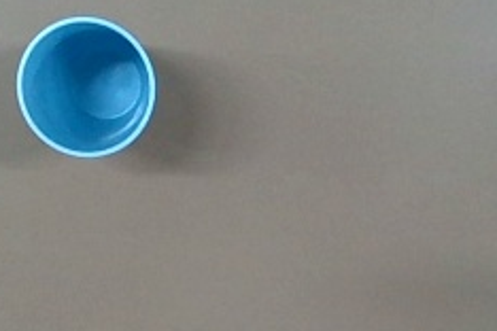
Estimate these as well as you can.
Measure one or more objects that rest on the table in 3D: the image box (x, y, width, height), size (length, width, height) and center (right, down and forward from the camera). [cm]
blue cup: [17, 17, 140, 140], [7.9, 7.2, 9.4], [-9.9, -4.9, 53.0] cm

